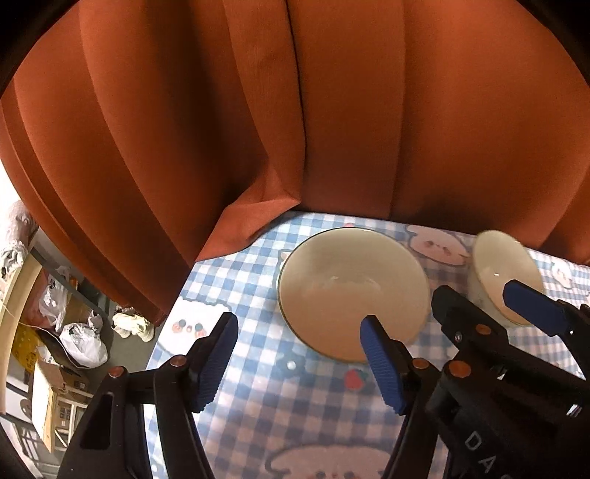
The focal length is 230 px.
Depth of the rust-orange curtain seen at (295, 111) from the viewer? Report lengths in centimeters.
17.9 centimeters.
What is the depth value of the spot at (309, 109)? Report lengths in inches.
Depth: 7.2 inches.
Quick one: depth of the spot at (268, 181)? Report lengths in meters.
0.279 meters from the camera.
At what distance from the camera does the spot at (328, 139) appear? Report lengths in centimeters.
Maybe 21.0 centimeters.
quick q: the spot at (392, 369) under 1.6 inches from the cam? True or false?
false
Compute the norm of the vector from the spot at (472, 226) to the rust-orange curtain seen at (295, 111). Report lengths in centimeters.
Somewhere around 30.3 centimeters.
